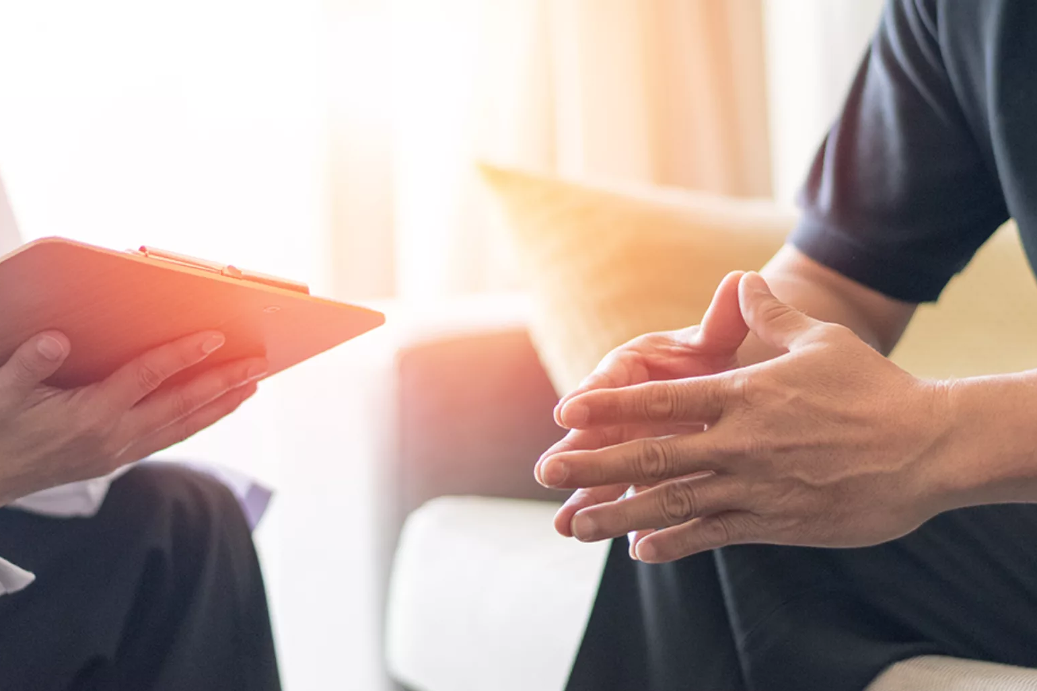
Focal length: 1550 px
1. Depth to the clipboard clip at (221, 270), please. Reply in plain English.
75.7 cm, roughly.
